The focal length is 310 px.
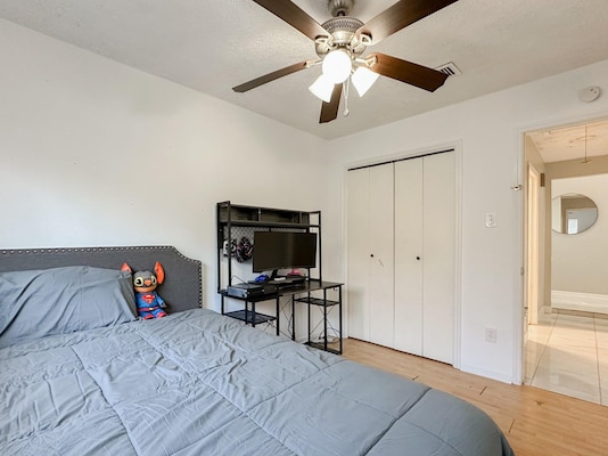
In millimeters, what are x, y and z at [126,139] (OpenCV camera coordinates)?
(-1324, -649, 2331)

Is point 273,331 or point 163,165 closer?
point 163,165

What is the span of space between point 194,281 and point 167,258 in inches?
11.4

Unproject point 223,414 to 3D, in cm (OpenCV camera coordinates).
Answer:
(-25, 57, 92)

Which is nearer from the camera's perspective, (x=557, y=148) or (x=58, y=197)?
(x=58, y=197)

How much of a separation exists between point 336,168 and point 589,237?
511 cm

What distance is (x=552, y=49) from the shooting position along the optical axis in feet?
7.47

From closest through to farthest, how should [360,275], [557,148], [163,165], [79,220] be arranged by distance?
[79,220], [163,165], [360,275], [557,148]

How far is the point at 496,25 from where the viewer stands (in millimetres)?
2013

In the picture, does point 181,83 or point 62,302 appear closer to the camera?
point 62,302

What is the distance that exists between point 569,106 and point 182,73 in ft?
9.88

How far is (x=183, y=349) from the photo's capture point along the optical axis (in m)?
1.46

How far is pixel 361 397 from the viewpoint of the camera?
1.06m

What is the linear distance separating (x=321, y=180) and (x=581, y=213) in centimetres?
520

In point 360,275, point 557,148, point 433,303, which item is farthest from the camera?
point 557,148

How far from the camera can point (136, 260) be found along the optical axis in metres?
2.25

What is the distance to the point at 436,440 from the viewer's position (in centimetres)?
84

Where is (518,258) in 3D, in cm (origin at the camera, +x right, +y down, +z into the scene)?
(180, 26, 272)

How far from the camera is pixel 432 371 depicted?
297cm

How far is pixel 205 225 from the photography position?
2789 mm

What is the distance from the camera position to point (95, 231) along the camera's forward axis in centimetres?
213

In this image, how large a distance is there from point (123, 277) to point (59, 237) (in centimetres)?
47

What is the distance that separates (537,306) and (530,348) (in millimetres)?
1617
